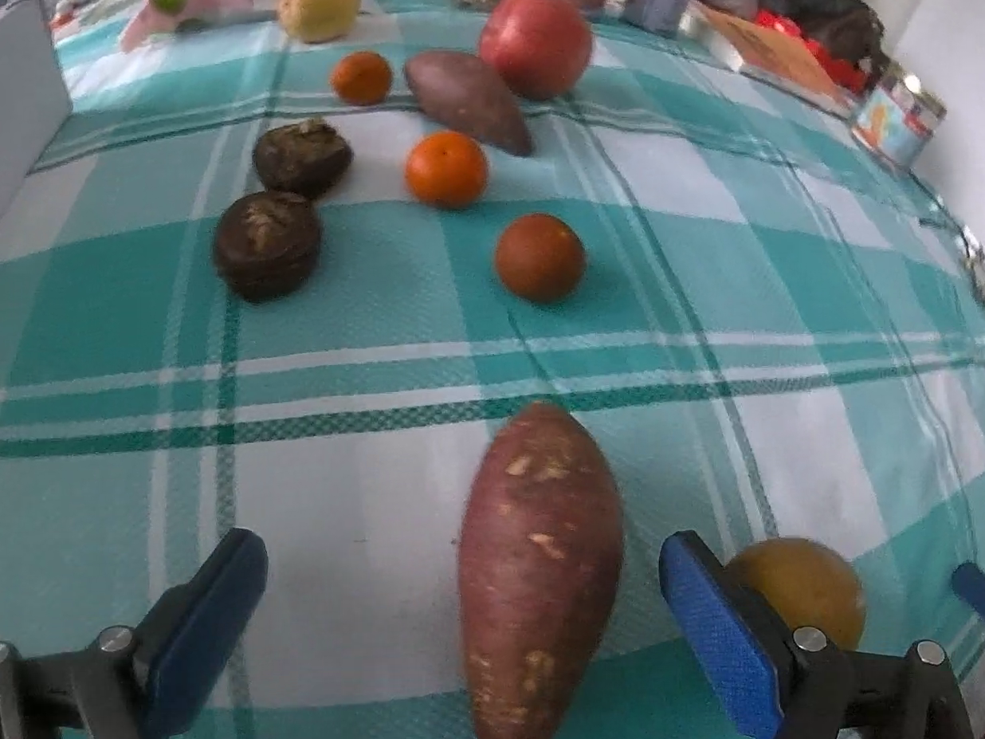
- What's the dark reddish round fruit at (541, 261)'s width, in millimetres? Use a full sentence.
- The dark reddish round fruit at (541, 261) measures 30 mm across.
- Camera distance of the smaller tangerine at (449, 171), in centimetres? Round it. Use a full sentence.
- In this image, the depth of the smaller tangerine at (449, 171) is roughly 17 cm.
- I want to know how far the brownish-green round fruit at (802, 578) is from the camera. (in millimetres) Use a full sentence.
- From where the picture was taken, the brownish-green round fruit at (802, 578) is about 93 mm away.
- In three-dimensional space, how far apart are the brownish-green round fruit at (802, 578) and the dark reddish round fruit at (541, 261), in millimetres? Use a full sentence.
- A string stretched from the brownish-green round fruit at (802, 578) to the dark reddish round fruit at (541, 261) would measure 122 mm.
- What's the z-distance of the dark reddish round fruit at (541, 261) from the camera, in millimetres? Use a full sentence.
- From the lens, the dark reddish round fruit at (541, 261) is about 156 mm away.
